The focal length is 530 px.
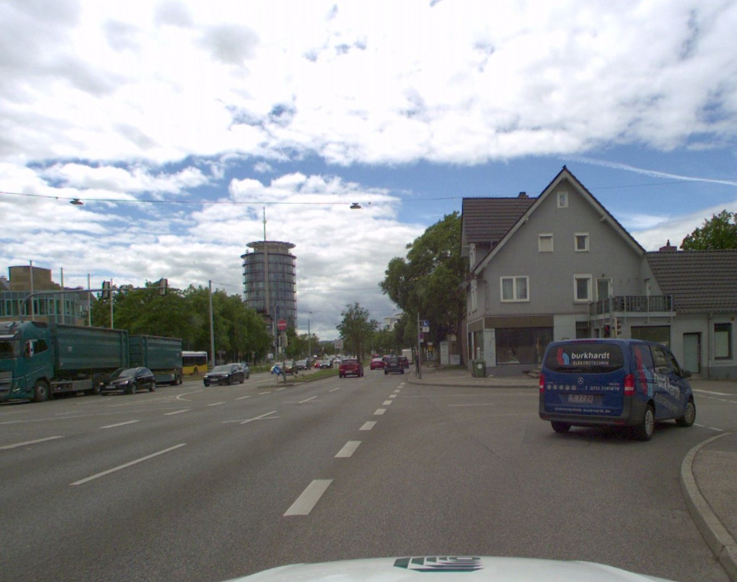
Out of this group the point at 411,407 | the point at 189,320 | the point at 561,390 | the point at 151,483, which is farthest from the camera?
the point at 189,320

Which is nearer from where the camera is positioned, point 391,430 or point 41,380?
point 391,430

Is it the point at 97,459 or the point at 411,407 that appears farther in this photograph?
the point at 411,407

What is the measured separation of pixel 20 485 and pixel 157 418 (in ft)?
26.4

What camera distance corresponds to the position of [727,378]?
2501cm

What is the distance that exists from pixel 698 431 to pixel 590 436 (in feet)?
9.70

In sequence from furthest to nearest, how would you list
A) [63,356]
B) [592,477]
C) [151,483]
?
[63,356]
[151,483]
[592,477]

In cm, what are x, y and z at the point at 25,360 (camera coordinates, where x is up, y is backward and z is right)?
(-330, -2656, -1568)

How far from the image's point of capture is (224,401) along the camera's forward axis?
67.2ft

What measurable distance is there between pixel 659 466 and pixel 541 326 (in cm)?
2445

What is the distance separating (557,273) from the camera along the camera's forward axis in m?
30.5

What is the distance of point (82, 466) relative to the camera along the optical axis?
7948 millimetres

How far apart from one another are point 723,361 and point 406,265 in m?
28.5

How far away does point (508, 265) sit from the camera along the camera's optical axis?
30859mm

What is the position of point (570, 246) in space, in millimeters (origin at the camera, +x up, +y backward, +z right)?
(2594, -30602, 12046)

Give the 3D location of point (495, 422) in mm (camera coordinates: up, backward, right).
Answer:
(-2990, -11795, 3004)

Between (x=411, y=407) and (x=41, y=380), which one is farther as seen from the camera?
(x=41, y=380)

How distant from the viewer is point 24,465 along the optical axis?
26.9ft

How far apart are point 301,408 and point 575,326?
2007 centimetres

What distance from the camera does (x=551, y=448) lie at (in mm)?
8092

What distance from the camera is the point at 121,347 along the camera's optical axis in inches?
1381

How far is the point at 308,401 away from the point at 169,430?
25.4 feet

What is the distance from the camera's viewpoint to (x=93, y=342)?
1256 inches
